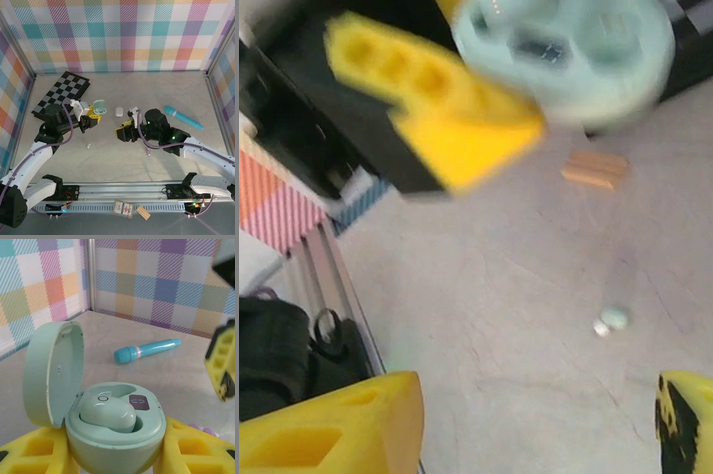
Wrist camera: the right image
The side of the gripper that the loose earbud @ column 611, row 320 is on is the right.
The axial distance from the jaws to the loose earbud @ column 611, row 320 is 231 millimetres.
